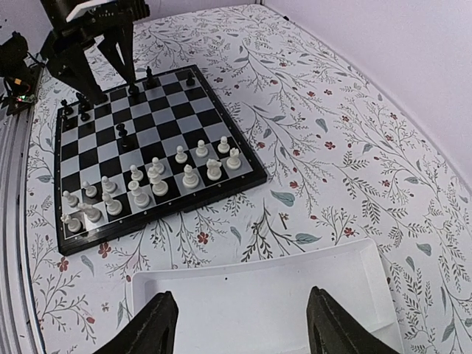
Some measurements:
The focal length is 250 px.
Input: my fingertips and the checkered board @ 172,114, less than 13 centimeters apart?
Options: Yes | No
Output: No
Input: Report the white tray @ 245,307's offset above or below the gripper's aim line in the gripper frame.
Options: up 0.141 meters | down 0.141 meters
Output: down 0.141 meters
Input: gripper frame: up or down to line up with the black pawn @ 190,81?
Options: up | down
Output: up
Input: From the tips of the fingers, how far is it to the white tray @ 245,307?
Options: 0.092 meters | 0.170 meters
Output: 0.170 meters
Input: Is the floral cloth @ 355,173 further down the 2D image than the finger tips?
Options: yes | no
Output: no
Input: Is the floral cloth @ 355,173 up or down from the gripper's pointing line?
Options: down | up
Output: down
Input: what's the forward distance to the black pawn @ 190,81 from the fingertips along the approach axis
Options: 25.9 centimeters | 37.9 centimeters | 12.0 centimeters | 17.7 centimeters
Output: 37.9 centimeters
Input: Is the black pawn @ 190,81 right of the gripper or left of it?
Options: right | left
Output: left
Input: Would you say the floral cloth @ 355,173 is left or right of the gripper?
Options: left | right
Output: right
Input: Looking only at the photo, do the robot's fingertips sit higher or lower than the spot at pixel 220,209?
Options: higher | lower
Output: lower
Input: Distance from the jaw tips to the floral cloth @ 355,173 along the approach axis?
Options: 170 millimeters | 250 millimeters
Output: 250 millimeters
